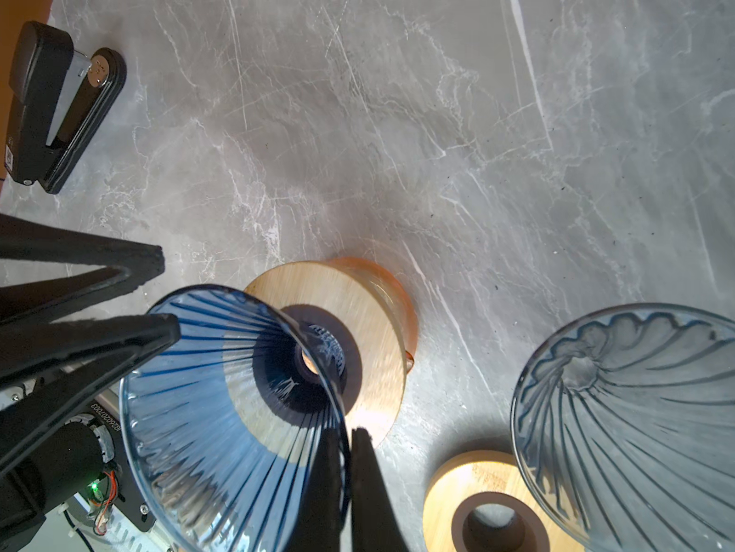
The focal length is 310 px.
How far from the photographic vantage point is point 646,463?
171mm

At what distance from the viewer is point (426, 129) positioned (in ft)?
0.755

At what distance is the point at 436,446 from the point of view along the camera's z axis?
247 mm

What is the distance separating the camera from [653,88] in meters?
0.199

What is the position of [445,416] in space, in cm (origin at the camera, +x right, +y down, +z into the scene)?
(5.9, 10.0, 24.3)

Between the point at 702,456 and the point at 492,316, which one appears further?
the point at 492,316

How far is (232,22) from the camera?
0.258m

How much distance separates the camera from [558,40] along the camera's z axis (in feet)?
0.681

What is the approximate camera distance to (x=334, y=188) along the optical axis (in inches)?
9.81

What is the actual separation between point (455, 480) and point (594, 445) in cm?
8.7

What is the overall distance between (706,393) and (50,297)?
0.287 metres

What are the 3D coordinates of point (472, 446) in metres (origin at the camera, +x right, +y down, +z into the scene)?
(0.078, 0.120, 0.241)

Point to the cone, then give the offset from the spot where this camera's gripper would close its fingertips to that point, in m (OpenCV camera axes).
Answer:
(207, 406), offset (-0.066, 0.007, 0.041)

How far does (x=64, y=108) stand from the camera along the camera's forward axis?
27.6 centimetres

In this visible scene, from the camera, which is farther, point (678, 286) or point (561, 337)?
point (678, 286)

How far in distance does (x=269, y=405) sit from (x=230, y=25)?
0.293 meters

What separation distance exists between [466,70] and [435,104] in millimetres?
29

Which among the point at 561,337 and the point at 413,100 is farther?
the point at 413,100
